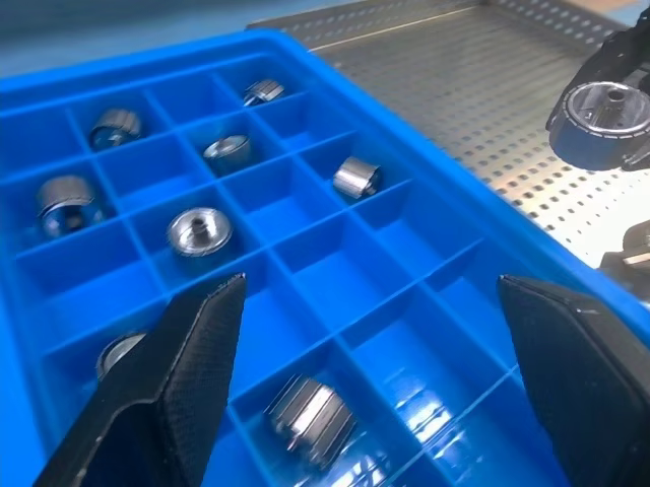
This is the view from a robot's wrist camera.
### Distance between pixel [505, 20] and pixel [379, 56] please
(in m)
Roughly 0.23 m.

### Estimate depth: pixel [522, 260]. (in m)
About 0.21 m.

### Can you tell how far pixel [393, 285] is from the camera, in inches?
About 9 in.

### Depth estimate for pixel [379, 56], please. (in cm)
Somewhere near 43 cm.

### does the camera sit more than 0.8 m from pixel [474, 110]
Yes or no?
No

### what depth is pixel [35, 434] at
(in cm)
It's about 12 cm away.

